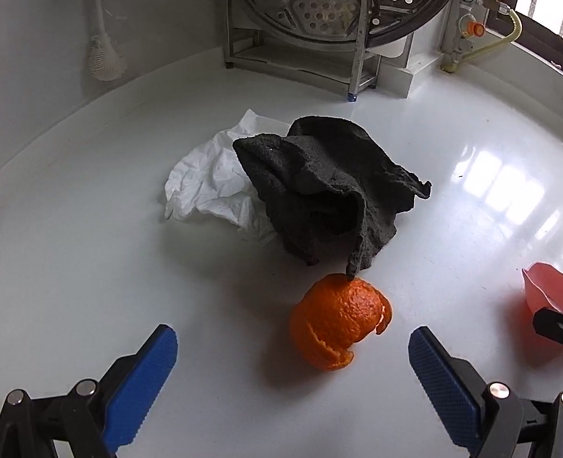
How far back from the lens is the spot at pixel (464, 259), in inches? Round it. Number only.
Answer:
7
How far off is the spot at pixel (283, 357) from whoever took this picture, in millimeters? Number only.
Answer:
138
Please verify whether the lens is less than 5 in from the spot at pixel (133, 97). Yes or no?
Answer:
No.
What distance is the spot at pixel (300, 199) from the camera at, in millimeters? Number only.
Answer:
147
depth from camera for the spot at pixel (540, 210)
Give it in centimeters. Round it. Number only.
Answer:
22
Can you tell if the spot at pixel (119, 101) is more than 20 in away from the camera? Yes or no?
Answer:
No.
